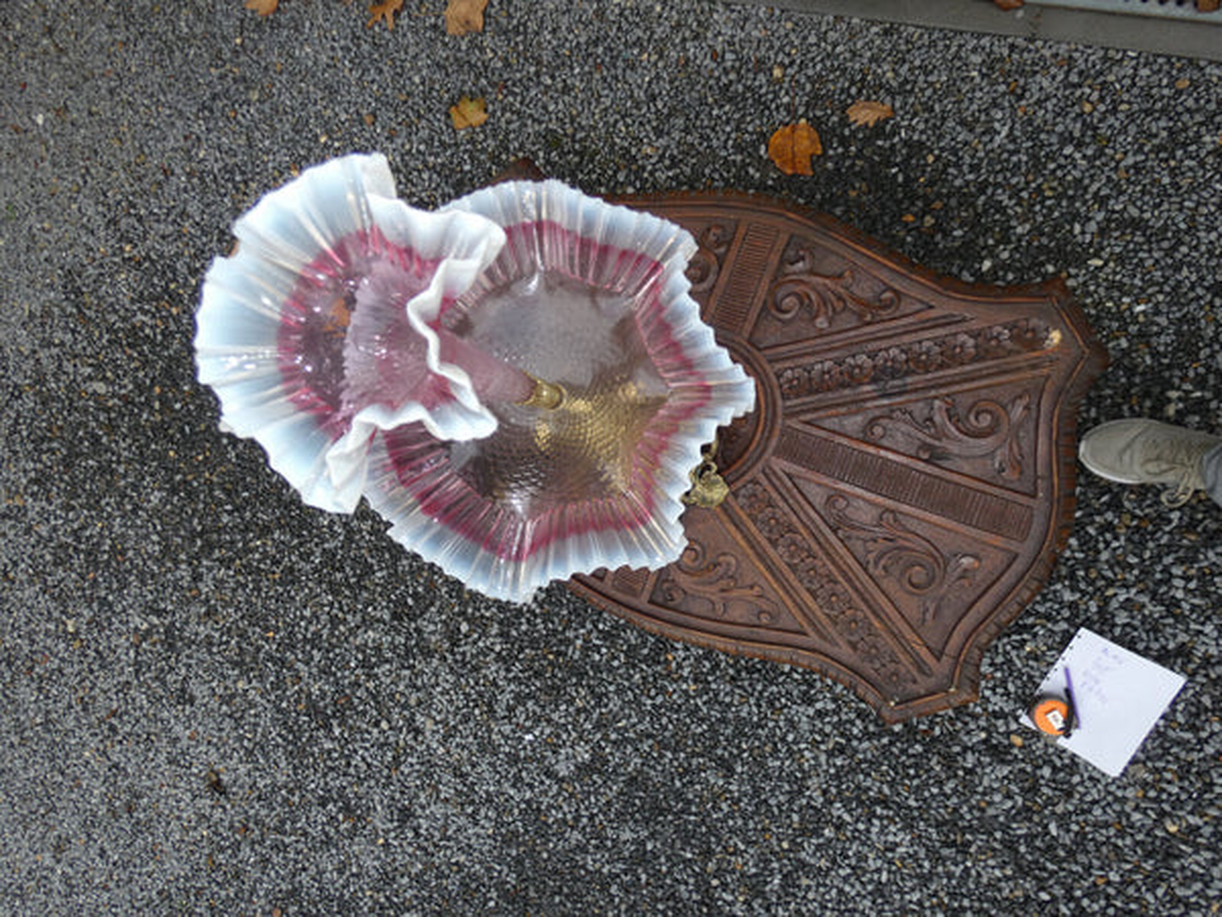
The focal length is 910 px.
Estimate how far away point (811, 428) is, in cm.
108.3
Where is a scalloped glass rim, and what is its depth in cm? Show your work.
Position in the image: (675, 439)
Endpoints: (491, 594), (658, 219)
Apparent span = √((658 - 491)² + (594 - 219)²) = 411 px
True span ≈ 32.9 cm
Distance from the camera = focal length × true span / apparent span = 910 × 32.9 / 411 = 72.8 cm
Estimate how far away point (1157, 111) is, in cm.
101.9
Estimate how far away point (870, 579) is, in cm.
110.0
